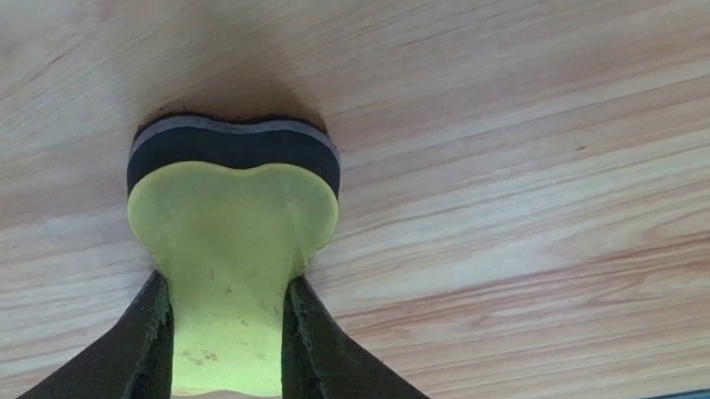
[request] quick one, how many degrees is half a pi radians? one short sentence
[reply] Half a pi radians is 90 degrees.
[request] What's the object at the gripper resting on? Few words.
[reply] on a wood-grain surface
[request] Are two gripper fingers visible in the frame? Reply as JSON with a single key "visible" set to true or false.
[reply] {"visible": true}
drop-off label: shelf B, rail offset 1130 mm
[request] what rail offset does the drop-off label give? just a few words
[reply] 1130 mm
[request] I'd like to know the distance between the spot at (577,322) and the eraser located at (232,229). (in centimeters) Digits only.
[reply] 10.4
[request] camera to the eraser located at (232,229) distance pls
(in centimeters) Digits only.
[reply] 12.9
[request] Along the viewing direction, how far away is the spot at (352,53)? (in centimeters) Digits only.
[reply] 12.8
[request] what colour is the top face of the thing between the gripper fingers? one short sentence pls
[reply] The top face is yellow-green.
